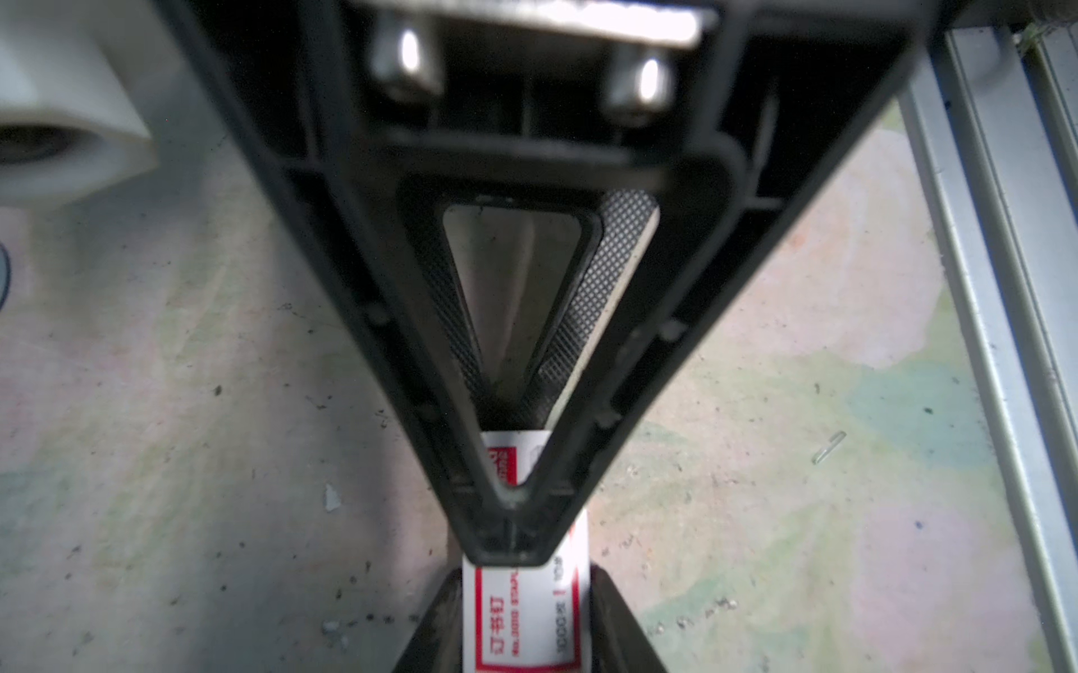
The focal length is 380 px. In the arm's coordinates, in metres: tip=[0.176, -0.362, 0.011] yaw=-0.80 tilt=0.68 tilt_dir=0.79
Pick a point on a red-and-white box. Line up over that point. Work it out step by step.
Red-and-white box: pixel (525, 606)
Spot straight below the gripper: (521, 586)
Error right in the picture: about 0.001 m
Error up in the picture: about -0.002 m
Picture right, in the arm's axes = (cos(yaw), sin(yaw)) = (cos(-0.80), sin(-0.80)) = (0.697, -0.717)
Picture up, in the arm's axes = (-sin(yaw), cos(yaw)) = (0.717, 0.697)
Move = error right * picture right + error up * picture up = 0.001 * (0.697, -0.717) + (-0.002) * (0.717, 0.697) = (-0.001, -0.002) m
New position = tip + move = (0.176, -0.362) + (-0.001, -0.002) = (0.175, -0.364) m
Length of the move = sqrt((-0.001)^2 + (-0.002)^2) = 0.002 m
Lined up before moving (within 0.02 m)? 0.002 < 0.02, so yes
